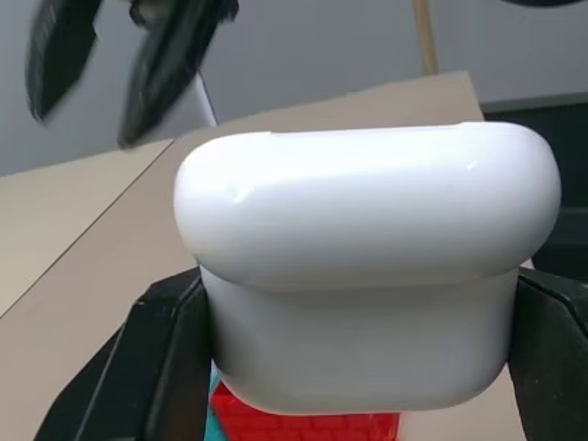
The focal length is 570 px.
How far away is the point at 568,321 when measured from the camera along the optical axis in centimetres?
7.4

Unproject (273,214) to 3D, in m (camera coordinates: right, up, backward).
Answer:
(-0.002, 0.001, -0.071)

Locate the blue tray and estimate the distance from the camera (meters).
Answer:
(219, 434), 0.234 meters

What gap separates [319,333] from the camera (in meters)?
0.085

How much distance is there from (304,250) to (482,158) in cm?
2.5

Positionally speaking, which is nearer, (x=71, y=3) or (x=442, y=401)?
(x=442, y=401)

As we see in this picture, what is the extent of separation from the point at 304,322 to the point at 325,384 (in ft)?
0.039

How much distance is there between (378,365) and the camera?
0.086 meters

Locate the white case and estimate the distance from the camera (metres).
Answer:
(367, 275), 0.074 metres

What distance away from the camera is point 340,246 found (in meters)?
0.072

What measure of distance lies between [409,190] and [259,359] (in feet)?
0.117

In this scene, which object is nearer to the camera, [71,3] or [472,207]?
[472,207]

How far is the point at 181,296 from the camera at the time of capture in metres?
0.082

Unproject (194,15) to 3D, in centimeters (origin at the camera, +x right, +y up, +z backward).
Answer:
(-3.5, 7.3, -20.7)

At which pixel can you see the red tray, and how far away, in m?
(309, 428), 0.220 m

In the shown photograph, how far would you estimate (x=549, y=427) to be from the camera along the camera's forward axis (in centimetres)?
7.5

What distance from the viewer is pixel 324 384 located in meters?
0.088

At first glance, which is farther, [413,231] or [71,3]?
[71,3]

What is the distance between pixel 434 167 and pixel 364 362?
33mm

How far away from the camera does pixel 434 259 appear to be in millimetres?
73
